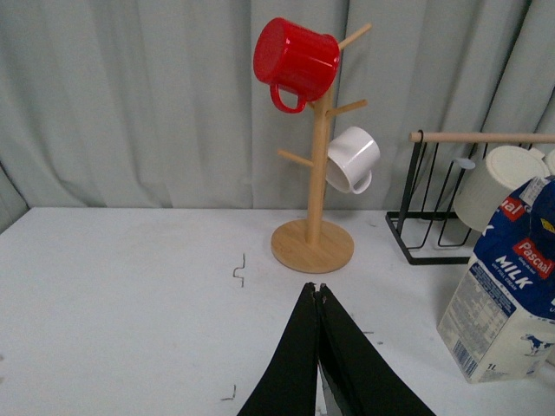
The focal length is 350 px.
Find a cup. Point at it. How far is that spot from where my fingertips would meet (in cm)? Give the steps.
Where the fingertips would meet: pixel (307, 286), depth ≈ 10.2 cm
Cup: pixel (296, 60), depth ≈ 34.8 cm
Ahead = object depth - fingertip depth = 34.8 - 10.2 = 24.6 cm
Right of the fingertips ≈ 1.0 cm
Down from the fingertips ≈ -17.6 cm
Total distance = √(ahead² + right² + down²) = √(24.6² + 1.0² + (-17.6)²) = 30.3 cm
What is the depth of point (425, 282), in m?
0.484
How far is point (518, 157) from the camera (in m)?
0.435
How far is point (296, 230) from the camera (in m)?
0.559
